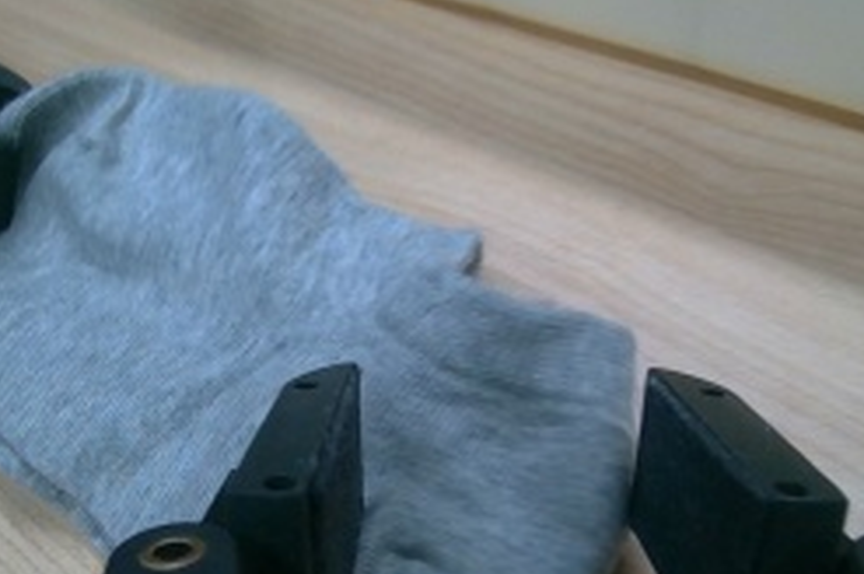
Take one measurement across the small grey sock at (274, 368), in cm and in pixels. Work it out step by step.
Real size ~ 7.2 cm
Endpoints: (127, 537), (407, 219)
Apparent size = sqrt((407 - 127)**2 + (537 - 219)**2) = 424 px
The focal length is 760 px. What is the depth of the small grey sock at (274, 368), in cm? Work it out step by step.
Distance from the camera = focal length * real size / apparent size = 760 * 7.2 / 424 = 12.9 cm
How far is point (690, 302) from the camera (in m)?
0.139
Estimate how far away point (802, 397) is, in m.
0.125
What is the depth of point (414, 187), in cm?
16.7
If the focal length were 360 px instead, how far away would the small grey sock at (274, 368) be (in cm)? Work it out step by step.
Distance from the camera = focal length * real size / apparent size = 360 * 7.2 / 424 = 6.1 cm
